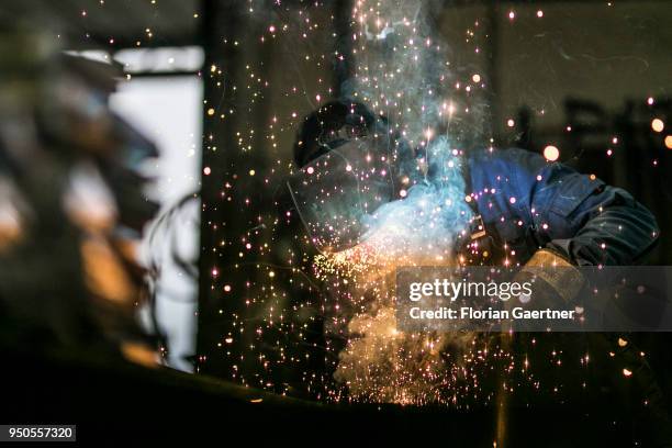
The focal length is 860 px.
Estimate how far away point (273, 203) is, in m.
1.96
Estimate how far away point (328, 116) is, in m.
1.94
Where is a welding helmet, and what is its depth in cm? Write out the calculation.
Pixel: (344, 172)
Endpoints: (329, 252), (357, 102)
Span in pixels = √((357 − 329)² + (252 − 102)²) = 153 px
Physical span ≈ 34.2 cm
Distance from the camera = focal length × physical span / span in pixels = 860 × 34.2 / 153 = 192.2 cm
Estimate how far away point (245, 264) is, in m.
1.96
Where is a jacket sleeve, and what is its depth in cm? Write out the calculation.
Pixel: (584, 215)
Endpoints: (517, 176), (647, 252)
Span in pixels = √((647 − 517)² + (252 − 176)²) = 151 px
Physical span ≈ 31.8 cm
Distance from the camera = focal length × physical span / span in pixels = 860 × 31.8 / 151 = 181.1 cm
